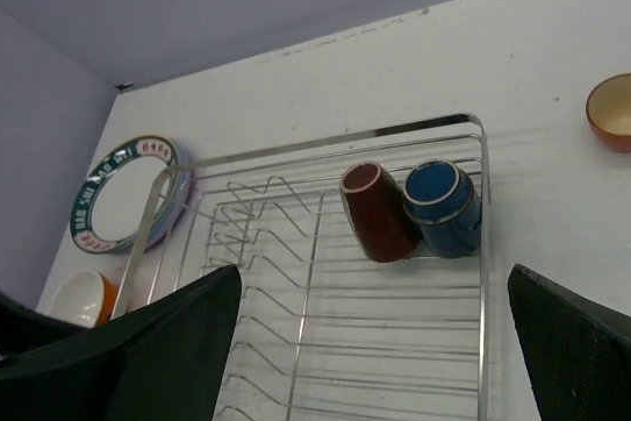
Q1. How far is the rack located at (359, 379) from where the picture was taken?
A1. 457 millimeters

Q2. How far is the blue mug located at (442, 201) from where the picture was taken?
A2. 373 millimeters

Q3. How far is the dark brown mug located at (387, 236) from where the picture was taken?
A3. 427 millimeters

Q4. left or right to line up w/ the blue mug located at (442, 201)?
A4. right

Q5. Tell me the sideways offset of the rack located at (359, 379) relative to the end effector.
A5. left 15 millimeters

Q6. Find the left/right offset of the dark brown mug located at (387, 236) relative to the tips of the gripper.
A6. right 12 millimeters

